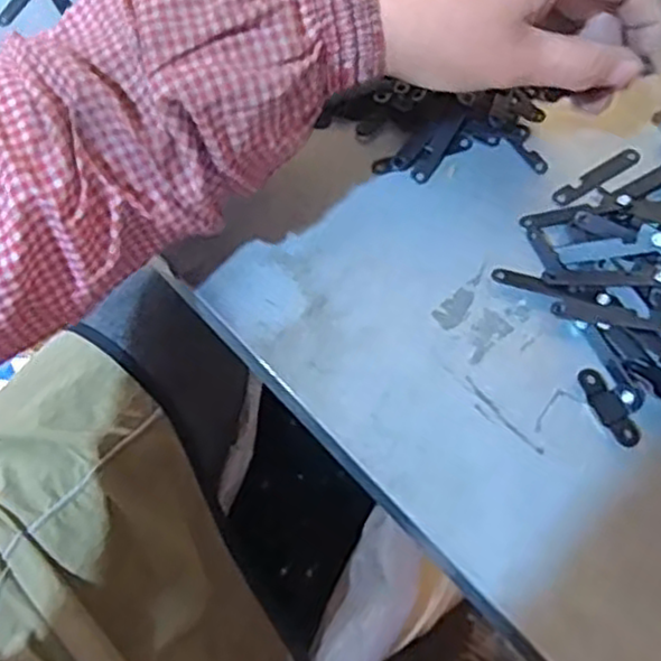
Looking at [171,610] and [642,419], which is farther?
[171,610]

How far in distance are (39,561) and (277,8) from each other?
0.36 meters

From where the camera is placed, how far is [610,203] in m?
0.39

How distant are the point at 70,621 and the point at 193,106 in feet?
1.10

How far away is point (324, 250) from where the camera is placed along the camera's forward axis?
38.0cm

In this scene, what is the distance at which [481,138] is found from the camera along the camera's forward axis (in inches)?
15.77

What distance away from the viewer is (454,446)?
1.153 feet

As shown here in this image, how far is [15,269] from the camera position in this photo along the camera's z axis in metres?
0.28

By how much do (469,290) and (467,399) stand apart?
0.05 metres

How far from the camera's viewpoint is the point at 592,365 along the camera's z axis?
36.2 centimetres

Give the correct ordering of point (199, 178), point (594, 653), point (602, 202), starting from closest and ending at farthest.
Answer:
1. point (199, 178)
2. point (594, 653)
3. point (602, 202)

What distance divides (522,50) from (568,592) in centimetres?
21.3

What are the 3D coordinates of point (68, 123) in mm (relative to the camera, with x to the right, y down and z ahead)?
(-96, -76, 274)

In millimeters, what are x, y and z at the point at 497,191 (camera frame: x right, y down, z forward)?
(82, -70, 391)

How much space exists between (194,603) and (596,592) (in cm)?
27.2

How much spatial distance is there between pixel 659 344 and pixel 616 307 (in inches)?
0.89

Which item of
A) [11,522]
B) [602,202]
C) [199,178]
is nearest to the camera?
[199,178]

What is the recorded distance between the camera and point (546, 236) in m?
0.38

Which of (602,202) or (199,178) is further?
(602,202)

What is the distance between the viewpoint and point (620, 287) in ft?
1.21

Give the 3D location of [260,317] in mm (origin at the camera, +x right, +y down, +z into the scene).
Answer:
(-33, -7, 364)

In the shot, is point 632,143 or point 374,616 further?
point 374,616

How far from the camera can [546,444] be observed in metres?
0.35
